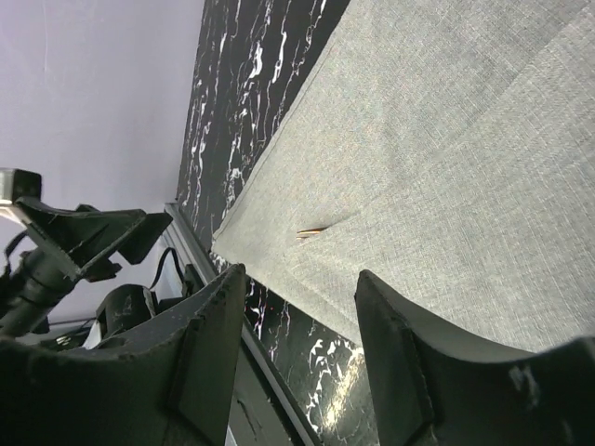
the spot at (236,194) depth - 482 mm
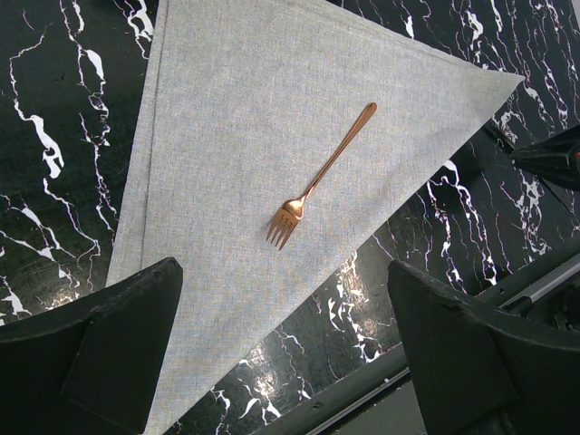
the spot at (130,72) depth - 313 mm
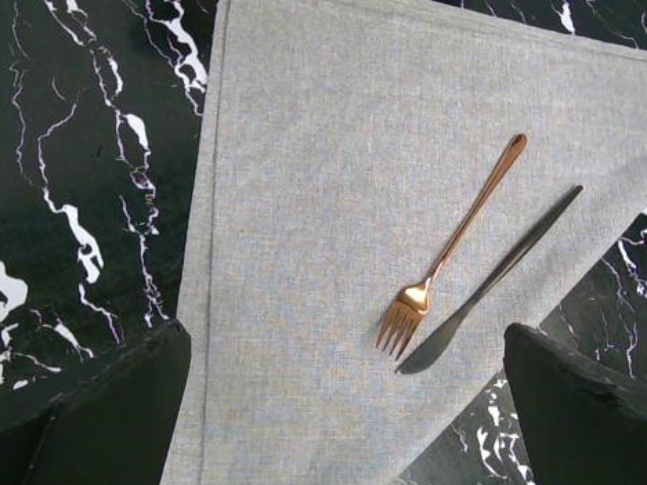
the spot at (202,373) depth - 340 mm
